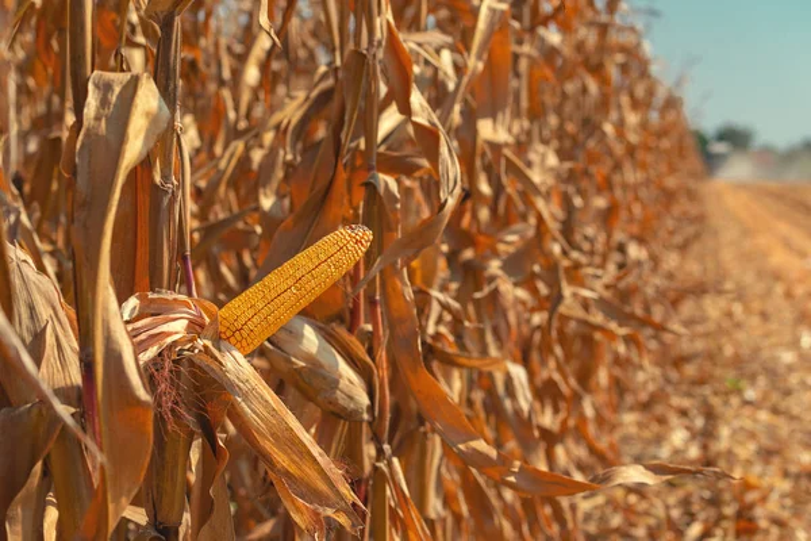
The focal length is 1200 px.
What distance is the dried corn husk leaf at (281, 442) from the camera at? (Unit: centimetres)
97.7 cm

